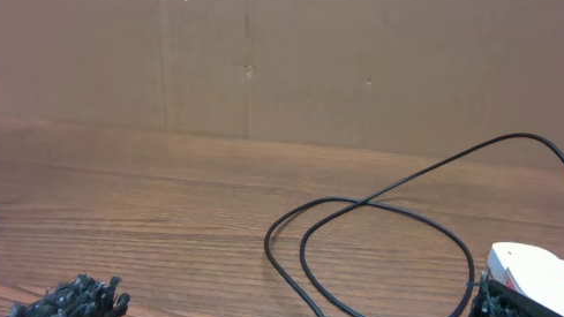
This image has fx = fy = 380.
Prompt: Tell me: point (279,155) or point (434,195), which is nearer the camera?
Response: Point (434,195)

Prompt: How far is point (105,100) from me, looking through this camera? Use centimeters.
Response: 66.4 centimetres

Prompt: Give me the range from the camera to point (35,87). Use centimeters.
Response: 67.8 centimetres

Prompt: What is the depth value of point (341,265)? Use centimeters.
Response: 36.5 centimetres

